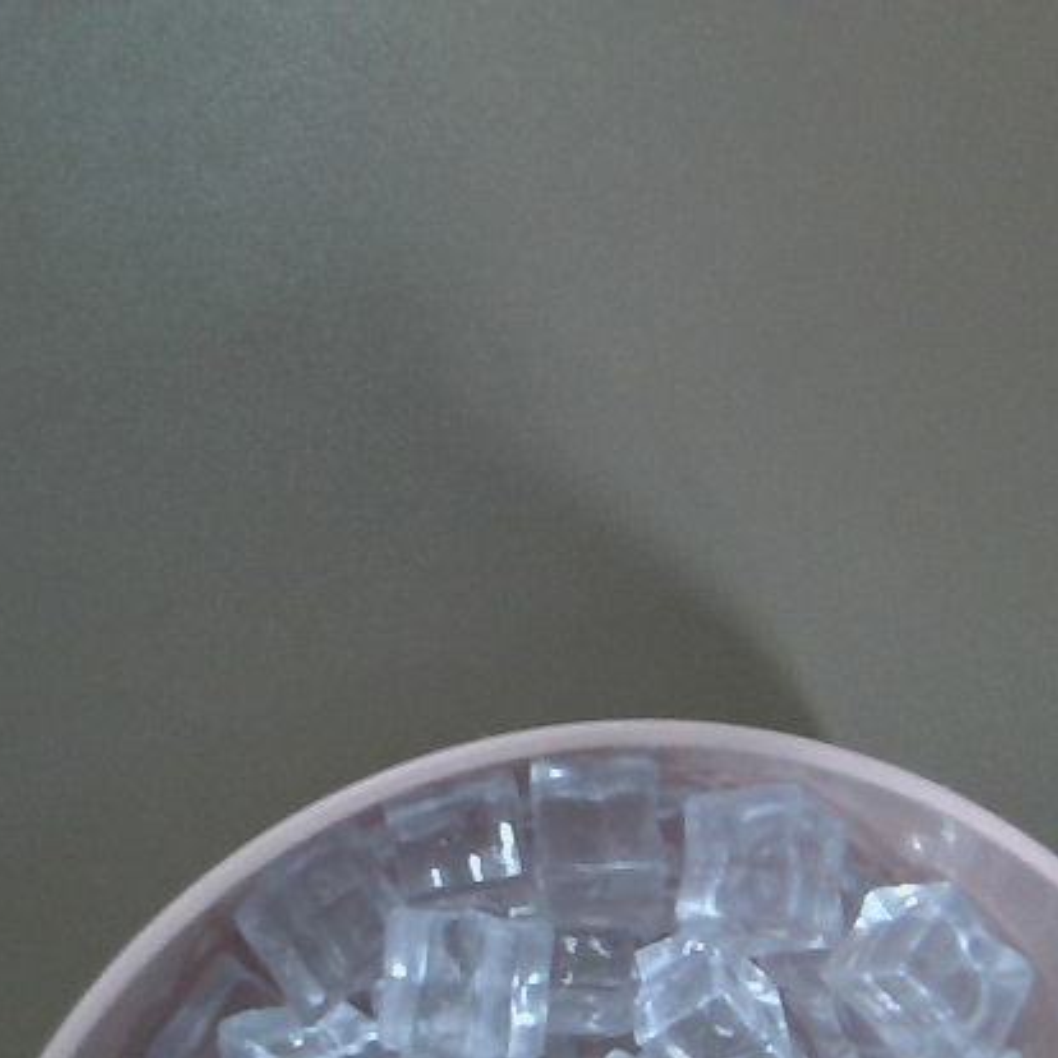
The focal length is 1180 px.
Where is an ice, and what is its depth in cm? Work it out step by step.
Position in the image: (468, 972)
Endpoints: (382, 982), (545, 994)
Span in the image = √((545 − 382)² + (994 − 982)²) = 163 px
True span ≈ 2.8 cm
Distance from the camera = focal length × true span / span in the image = 1180 × 2.8 / 163 = 20.3 cm
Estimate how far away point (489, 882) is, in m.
0.197
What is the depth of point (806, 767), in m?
0.170
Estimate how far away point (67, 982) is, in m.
0.262
